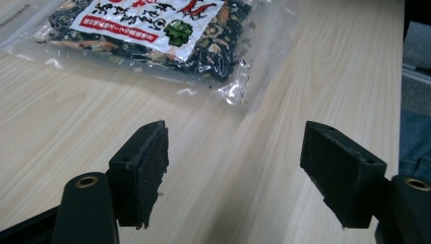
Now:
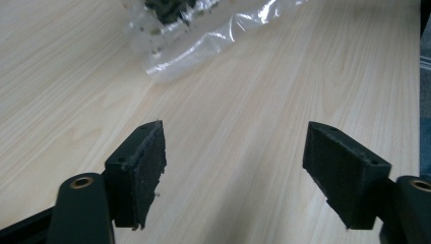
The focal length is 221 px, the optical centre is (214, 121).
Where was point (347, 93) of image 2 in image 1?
[334, 72]
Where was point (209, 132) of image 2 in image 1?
[197, 101]
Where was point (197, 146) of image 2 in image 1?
[184, 114]
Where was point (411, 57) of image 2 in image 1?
[395, 44]
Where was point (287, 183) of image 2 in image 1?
[273, 152]
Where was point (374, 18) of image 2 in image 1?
[362, 8]
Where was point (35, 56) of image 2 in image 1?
[14, 19]
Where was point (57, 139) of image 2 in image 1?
[35, 101]
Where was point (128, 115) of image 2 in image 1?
[113, 81]
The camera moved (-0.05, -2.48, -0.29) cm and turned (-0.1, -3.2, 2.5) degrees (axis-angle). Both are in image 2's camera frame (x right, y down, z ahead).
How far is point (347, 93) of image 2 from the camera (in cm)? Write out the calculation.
Match in image 1: (334, 72)
Lens distortion: small
With the camera's turn undone = (334, 72) rotated by (0.1, 3.2, -2.5) degrees = (348, 64)
Disparity in y = 64 - 93 = -29 px
Pixels from centre = 64 - 121 = -57 px
Depth = (focal length × move down - pixels from centre × move ahead) / disparity = (221 × (-2.48) - (-57) × (-0.29)) / (-29) = (-548.08 - 16.53) / (-29) = -564.61 / (-29) = 19.5 cm
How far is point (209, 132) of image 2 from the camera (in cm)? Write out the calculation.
Match in image 1: (197, 101)
Lens distortion: small
With the camera's turn undone = (197, 101) rotated by (0.1, 3.2, -2.5) degrees = (209, 101)
Disparity in y = 101 - 132 = -31 px
Pixels from centre = 101 - 121 = -20 px
Depth = (focal length × move down - pixels from centre × move ahead) / disparity = (221 × (-2.48) - (-20) × (-0.29)) / (-31) = (-548.08 - 5.8) / (-31) = -553.88 / (-31) = 17.9 cm
